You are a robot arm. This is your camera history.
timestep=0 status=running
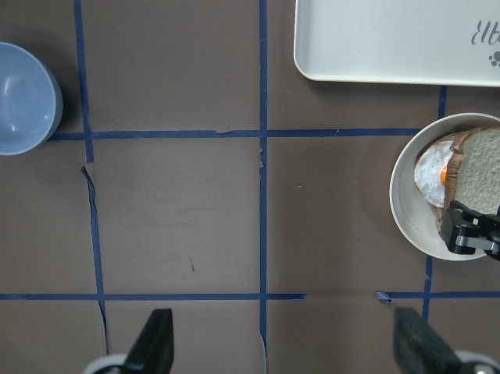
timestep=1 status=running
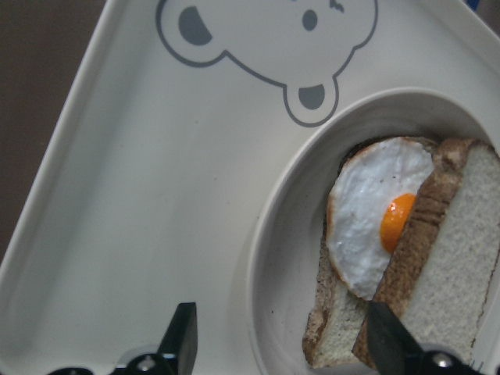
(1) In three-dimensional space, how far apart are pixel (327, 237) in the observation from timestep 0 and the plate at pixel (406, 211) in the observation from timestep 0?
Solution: 11.4 cm
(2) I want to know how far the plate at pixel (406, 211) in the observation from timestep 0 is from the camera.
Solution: 50.3 cm
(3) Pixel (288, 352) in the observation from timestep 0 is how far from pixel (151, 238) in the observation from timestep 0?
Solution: 26.7 cm
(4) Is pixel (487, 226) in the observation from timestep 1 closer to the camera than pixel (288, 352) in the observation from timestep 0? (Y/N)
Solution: Y
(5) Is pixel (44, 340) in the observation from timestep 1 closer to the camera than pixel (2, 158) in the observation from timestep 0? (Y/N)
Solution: Y
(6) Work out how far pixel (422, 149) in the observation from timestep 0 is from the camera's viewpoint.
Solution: 48.4 cm
